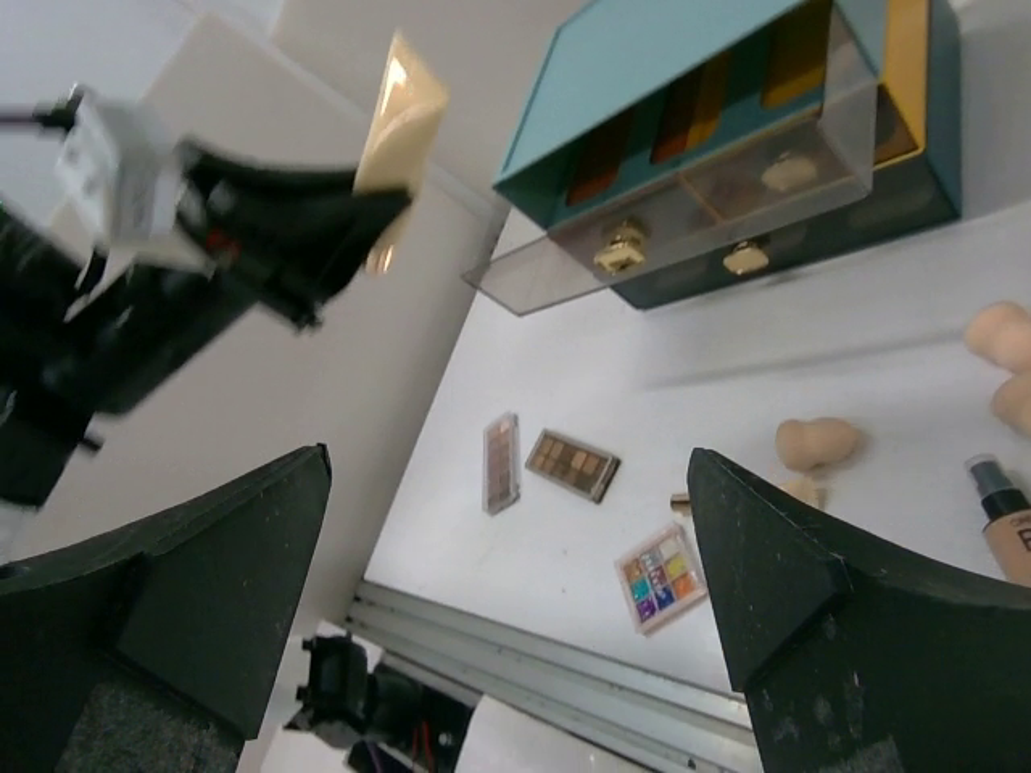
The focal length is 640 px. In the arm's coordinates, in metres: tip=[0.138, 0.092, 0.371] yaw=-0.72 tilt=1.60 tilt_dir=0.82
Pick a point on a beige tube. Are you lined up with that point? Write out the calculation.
Beige tube: pixel (413, 100)
Spot straight below the gripper: (1011, 737)
Gap right in the picture ~ -0.057 m
Gap up in the picture ~ 0.247 m
Picture right, in the arm's axes = (cos(yaw), sin(yaw)) = (cos(-0.72), sin(-0.72)) = (0.752, -0.659)
Picture up, in the arm's axes = (-sin(yaw), cos(yaw)) = (0.659, 0.752)
Move = gap right * picture right + gap up * picture up = -0.057 * (0.752, -0.659) + 0.247 * (0.659, 0.752) = (0.120, 0.223) m
New position = tip + move = (0.138, 0.092) + (0.120, 0.223) = (0.258, 0.315) m
Length of the move = sqrt(0.120**2 + 0.223**2) = 0.253 m
Lined up (within 0.02 m)? 0.253 >= 0.02, so no
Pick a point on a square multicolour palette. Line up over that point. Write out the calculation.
Square multicolour palette: pixel (661, 578)
Spot straight below the gripper: (1011, 737)
Gap right in the picture ~ -0.198 m
Gap up in the picture ~ 0.150 m
Picture right, in the arm's axes = (cos(yaw), sin(yaw)) = (cos(-0.72), sin(-0.72)) = (0.752, -0.659)
Picture up, in the arm's axes = (-sin(yaw), cos(yaw)) = (0.659, 0.752)
Move = gap right * picture right + gap up * picture up = -0.198 * (0.752, -0.659) + 0.150 * (0.659, 0.752) = (-0.050, 0.243) m
New position = tip + move = (0.138, 0.092) + (-0.050, 0.243) = (0.088, 0.335) m
Length of the move = sqrt((-0.050)**2 + 0.243**2) = 0.248 m
Lined up before moving (within 0.02 m)? 0.248 >= 0.02, so no
